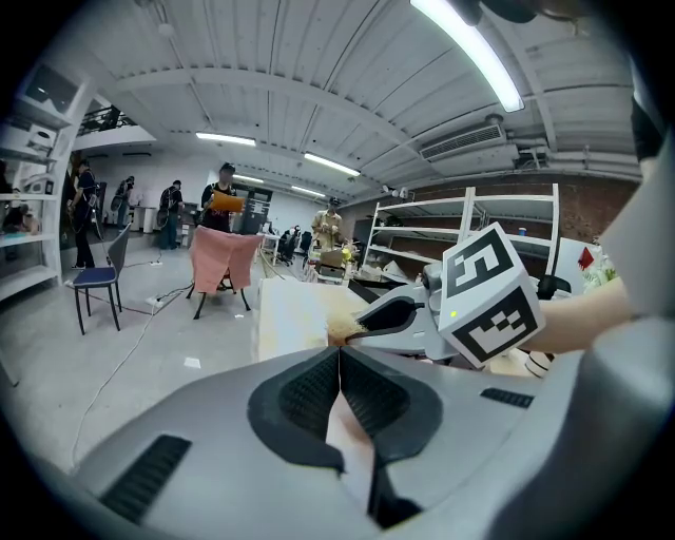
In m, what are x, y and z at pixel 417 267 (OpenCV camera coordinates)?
(1.419, -0.015, 2.659)

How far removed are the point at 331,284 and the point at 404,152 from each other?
9.385 feet

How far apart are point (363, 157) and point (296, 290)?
3.657 metres

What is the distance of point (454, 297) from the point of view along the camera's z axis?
0.097 meters

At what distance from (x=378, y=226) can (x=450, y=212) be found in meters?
1.602

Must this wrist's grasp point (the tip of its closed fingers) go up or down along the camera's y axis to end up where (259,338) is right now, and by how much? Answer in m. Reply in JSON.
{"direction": "down", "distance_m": 0.046}

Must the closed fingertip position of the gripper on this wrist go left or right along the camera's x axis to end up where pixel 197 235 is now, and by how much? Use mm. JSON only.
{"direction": "left", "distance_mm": 1122}

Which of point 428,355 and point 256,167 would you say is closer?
point 428,355

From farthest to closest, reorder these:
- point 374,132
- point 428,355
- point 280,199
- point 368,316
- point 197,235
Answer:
1. point 280,199
2. point 374,132
3. point 197,235
4. point 368,316
5. point 428,355

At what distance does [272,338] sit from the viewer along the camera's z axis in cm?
21.2

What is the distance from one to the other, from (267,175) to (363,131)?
3.795m

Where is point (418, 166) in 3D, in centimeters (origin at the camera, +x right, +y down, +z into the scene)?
(163.3, -207.0, 269.3)

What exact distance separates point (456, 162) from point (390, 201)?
6.198ft

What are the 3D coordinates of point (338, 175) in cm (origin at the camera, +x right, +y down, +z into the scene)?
(1.8, -266.9, 419.6)

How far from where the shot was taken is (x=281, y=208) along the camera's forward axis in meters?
5.057

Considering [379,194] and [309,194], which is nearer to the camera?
[379,194]

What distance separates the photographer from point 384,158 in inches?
111.83

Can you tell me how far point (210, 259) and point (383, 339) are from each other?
152.5cm

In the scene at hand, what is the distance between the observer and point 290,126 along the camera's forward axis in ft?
7.506

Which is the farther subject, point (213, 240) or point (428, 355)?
point (213, 240)

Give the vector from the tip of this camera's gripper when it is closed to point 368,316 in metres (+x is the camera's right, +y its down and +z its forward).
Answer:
(0.032, 0.010, 0.088)

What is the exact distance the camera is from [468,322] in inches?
3.06

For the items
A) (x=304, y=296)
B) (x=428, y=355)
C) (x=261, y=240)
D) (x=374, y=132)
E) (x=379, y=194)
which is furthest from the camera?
(x=379, y=194)

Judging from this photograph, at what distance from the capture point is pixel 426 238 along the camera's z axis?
2.722m

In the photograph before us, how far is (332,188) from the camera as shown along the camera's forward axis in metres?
5.195

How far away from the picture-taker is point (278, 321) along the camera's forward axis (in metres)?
0.260

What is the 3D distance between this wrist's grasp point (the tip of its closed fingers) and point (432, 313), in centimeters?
8.4
